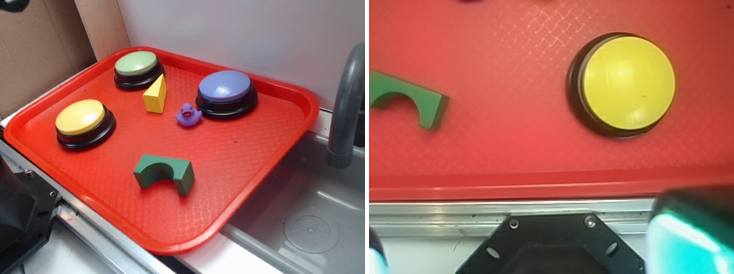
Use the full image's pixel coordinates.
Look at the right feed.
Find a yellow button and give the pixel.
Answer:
(624, 84)

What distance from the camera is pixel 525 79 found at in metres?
0.286

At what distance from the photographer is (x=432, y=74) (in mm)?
280

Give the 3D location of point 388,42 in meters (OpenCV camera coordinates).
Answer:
(-0.137, -0.080, 0.276)

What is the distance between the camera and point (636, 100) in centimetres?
26.4

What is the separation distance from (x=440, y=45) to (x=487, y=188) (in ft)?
0.411

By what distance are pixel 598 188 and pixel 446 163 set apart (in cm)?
12.6

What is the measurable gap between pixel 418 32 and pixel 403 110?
0.218ft

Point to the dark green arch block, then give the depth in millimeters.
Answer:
[409,89], 252 millimeters

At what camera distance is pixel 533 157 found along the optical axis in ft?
0.944

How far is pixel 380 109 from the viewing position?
10.90 inches

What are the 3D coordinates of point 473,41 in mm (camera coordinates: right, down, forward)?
(-65, -80, 282)

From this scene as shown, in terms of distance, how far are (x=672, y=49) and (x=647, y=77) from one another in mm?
54

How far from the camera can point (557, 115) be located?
0.948 feet

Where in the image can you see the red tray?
(517, 148)

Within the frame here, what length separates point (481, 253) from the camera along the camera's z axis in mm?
269

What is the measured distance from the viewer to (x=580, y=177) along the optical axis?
288 mm
